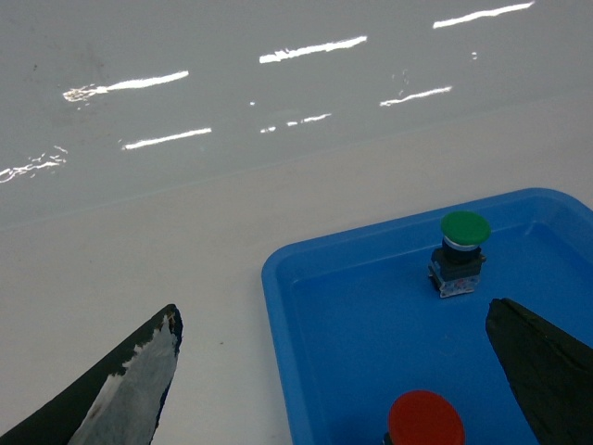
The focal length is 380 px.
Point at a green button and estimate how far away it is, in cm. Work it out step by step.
Location: (464, 227)
Edge pixels: (441, 228), (490, 228)
Size in the image = 490 - 441 = 49 px
Actual size ~ 3.8 cm
Distance = focal length * actual size / size in the image = 380 * 3.8 / 49 = 29.5 cm
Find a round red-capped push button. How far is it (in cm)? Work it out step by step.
Location: (422, 419)
Edge pixels: (388, 417), (460, 417)
Size in the image = 460 - 388 = 72 px
Actual size ~ 3.7 cm
Distance = focal length * actual size / size in the image = 380 * 3.7 / 72 = 19.5 cm
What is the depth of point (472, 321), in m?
0.32
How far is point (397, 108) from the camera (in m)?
0.56
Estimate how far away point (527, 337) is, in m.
0.09
